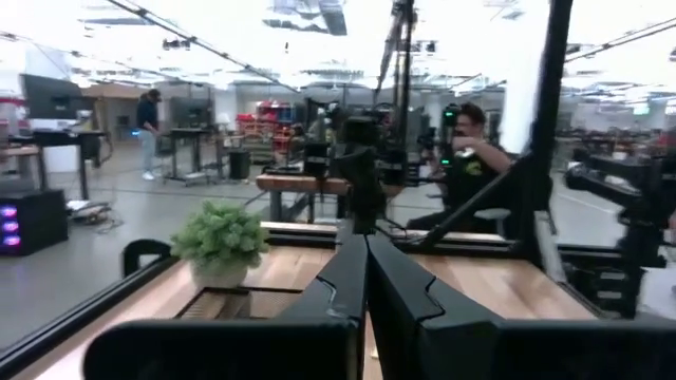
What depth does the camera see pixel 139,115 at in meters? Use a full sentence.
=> Along the camera's viewing axis, pixel 139,115 is 4.93m out.
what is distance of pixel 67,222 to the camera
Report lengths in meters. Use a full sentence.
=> The image puts pixel 67,222 at a depth of 3.15m.
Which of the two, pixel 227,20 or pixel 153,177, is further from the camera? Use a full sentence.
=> Of pixel 227,20 and pixel 153,177, the more remote from the camera is pixel 153,177.
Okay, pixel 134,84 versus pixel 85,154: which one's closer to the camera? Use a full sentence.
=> Comparing pixel 134,84 with pixel 85,154, the nearer to the camera is pixel 85,154.
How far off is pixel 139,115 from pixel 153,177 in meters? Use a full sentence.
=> The direct distance between pixel 153,177 and pixel 139,115 works out to 0.97m.
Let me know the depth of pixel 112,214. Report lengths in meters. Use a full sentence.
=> The range from the camera to pixel 112,214 is 3.89m.
